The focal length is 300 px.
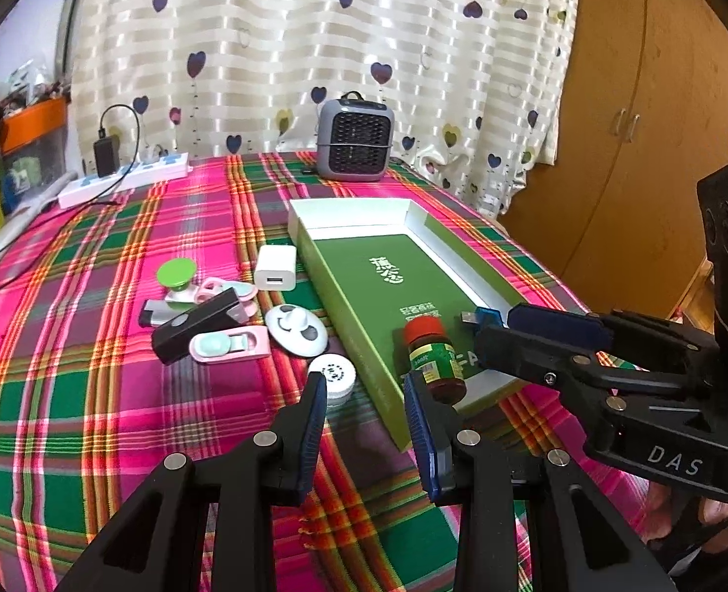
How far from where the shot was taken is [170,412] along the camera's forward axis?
0.467ft

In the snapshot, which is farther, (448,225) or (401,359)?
(448,225)

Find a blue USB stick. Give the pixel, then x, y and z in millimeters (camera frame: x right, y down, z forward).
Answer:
[485, 315], at (97, 15, 229)

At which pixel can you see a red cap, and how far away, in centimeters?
(423,328), 19.0 centimeters

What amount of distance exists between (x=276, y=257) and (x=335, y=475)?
0.17 metres

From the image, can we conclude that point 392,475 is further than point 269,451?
Yes

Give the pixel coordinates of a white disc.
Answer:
(334, 376)

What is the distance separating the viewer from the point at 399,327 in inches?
8.93

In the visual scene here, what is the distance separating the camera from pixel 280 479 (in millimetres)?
66

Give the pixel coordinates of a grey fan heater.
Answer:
(356, 139)

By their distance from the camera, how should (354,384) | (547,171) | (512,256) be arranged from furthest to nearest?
1. (547,171)
2. (512,256)
3. (354,384)

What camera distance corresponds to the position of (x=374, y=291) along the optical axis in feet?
0.83

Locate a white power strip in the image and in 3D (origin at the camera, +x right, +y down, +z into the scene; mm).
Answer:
[150, 174], at (-343, -197, 371)

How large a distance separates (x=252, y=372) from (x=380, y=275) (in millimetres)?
143

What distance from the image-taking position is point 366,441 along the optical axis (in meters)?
0.16

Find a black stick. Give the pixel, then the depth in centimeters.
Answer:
(196, 329), 16.2 centimeters

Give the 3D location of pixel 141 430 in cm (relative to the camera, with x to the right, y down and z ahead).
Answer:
(-12.8, 7.7, 12.7)

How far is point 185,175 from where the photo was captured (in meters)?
0.41

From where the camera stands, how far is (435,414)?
89mm

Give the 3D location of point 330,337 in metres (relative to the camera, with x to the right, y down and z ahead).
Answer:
(-0.024, 0.029, 0.211)

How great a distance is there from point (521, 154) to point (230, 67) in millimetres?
905

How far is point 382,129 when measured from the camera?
0.42 meters

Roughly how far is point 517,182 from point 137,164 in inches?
43.55
